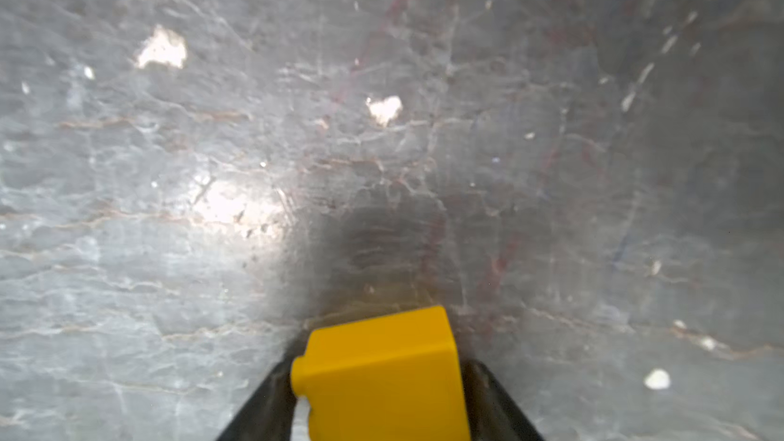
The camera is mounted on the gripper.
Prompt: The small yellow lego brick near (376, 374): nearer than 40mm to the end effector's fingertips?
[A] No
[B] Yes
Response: B

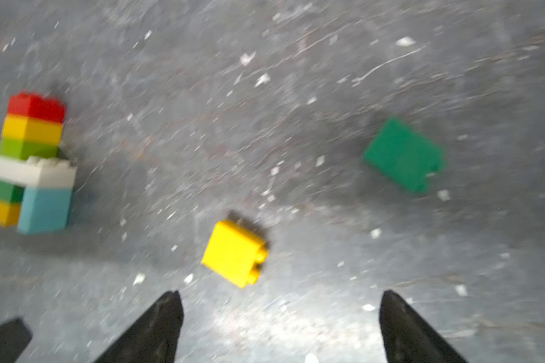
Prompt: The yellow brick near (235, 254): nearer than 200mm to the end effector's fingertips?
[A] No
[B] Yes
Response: B

